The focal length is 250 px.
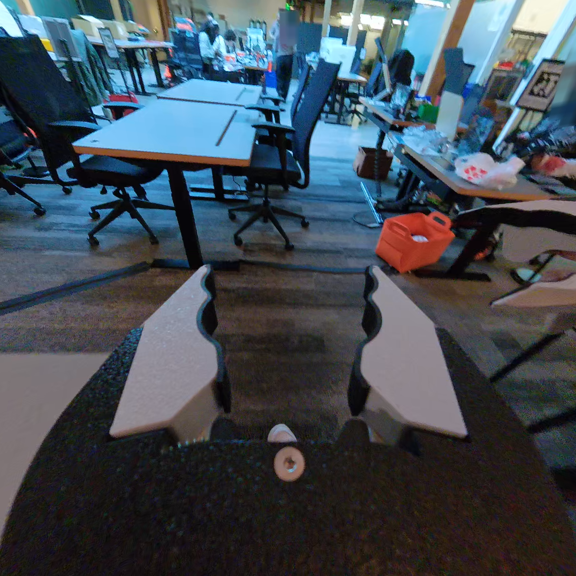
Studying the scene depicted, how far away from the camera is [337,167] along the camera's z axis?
3.36 m

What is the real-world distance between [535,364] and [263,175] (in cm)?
189.8

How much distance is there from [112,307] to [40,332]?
0.31m

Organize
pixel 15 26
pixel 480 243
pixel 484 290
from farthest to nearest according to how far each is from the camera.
pixel 15 26 > pixel 484 290 > pixel 480 243

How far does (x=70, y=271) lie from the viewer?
157.0 centimetres

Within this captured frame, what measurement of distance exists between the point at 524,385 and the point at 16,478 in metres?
1.82

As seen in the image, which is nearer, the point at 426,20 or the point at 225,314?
the point at 225,314

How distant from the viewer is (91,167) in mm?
1473

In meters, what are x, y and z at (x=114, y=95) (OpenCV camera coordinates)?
(-2.614, -2.888, 3.842)

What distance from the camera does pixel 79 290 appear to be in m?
1.47

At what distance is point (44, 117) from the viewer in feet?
4.55

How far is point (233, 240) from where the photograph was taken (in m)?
1.95

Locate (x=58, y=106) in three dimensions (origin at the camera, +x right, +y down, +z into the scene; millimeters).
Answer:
(-1328, -1044, 1478)

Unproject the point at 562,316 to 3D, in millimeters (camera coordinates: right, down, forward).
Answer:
(194, 20, 175)

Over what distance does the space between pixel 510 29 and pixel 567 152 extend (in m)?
3.65

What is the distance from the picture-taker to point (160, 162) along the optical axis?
1.18 metres

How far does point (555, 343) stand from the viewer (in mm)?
1478

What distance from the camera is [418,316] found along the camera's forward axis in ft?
0.31

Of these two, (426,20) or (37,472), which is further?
(426,20)

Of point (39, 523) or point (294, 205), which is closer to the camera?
point (39, 523)

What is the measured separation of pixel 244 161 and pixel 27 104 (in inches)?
46.97

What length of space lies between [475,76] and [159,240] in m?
5.49

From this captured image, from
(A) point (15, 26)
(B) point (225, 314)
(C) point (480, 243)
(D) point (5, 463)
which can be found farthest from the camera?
(A) point (15, 26)
